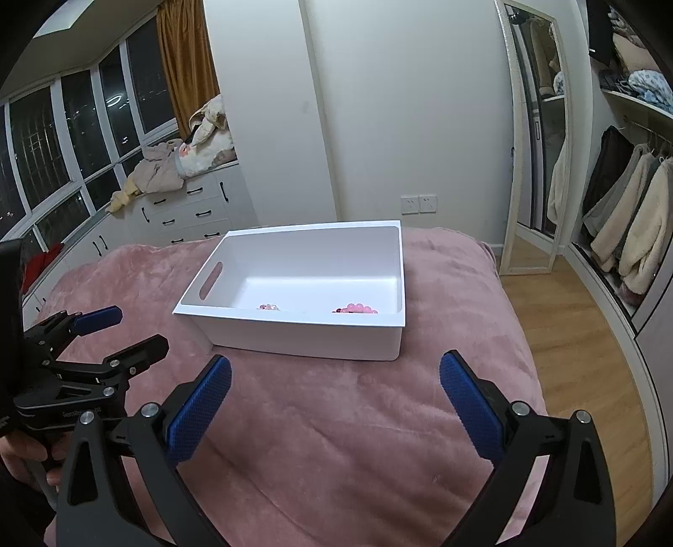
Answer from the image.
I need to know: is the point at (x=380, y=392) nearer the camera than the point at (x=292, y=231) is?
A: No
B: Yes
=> B: Yes
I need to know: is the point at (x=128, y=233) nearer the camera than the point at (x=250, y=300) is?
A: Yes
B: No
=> B: No
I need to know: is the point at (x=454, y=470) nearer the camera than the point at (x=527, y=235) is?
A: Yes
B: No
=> A: Yes
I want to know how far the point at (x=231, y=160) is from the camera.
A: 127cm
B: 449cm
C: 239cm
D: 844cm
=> A: 127cm
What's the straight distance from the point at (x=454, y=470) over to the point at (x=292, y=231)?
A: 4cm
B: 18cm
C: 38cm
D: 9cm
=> C: 38cm
